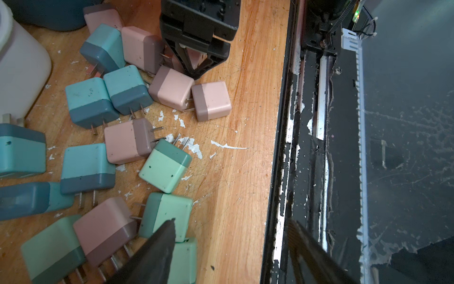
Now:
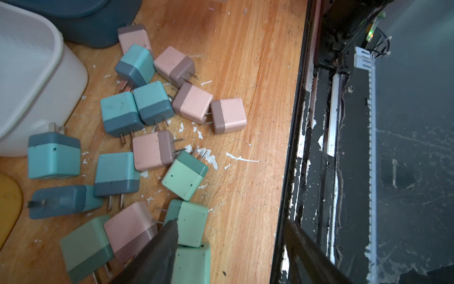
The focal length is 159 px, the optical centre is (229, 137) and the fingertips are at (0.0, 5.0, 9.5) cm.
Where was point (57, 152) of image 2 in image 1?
[13, 146]
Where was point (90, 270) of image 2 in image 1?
[58, 277]
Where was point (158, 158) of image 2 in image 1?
[134, 149]
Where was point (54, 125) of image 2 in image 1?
[9, 116]
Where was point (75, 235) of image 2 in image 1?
[38, 239]
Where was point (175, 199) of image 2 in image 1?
[155, 192]
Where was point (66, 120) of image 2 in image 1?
[27, 111]
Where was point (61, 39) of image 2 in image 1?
[10, 15]
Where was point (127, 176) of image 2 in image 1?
[98, 170]
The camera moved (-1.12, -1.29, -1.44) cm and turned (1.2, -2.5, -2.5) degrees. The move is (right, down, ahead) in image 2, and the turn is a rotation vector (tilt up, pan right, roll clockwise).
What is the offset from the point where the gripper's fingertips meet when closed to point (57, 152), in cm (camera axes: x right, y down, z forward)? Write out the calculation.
In image 1: (13, 146)
Lens distortion: small
Without the rotation = (13, 146) rotated by (-1.2, 2.5, 2.5) degrees = (31, 140)
Parallax in x = 31 - 57 = -26 px
Pixels from centre = 31 - 229 = -198 px
Depth = (focal length * move right - pixels from centre * move ahead) / parallax = (159 * (-1.12) - (-198) * (-1.44)) / (-26) = (-178.08 - 285.12) / (-26) = -463.2 / (-26) = 17.8 cm
Right of the camera = (x - centre x) * depth / focal length = (57 - 229) * 17.8 / 159 = -19.3 cm
Down from the camera = (y - centre y) * depth / focal length = (152 - 137) * 17.8 / 159 = 1.7 cm
Offset = (right, down, depth) - fingertips = (-19.3, 1.7, 17.8) - (0.0, 5.0, 9.5) = (-19.3, -3.3, 8.3) cm
Between the fingers? no
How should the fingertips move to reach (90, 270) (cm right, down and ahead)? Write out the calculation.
In image 1: (58, 277)
Lens distortion: small
Without the rotation = (58, 277) rotated by (-1.2, 2.5, 2.5) degrees = (64, 269)
Parallax in x = 64 - 90 = -26 px
Pixels from centre = 64 - 229 = -165 px
Depth = (focal length * move right - pixels from centre * move ahead) / parallax = (159 * (-1.12) - (-165) * (-1.44)) / (-26) = (-178.08 - 237.6) / (-26) = -415.68 / (-26) = 16.0 cm
Right of the camera: about -14.1 cm
Down from the camera: about 12.6 cm
Offset = (right, down, depth) - fingertips = (-14.1, 12.6, 16.0) - (0.0, 5.0, 9.5) = (-14.1, 7.6, 6.5) cm
Between the fingers? no
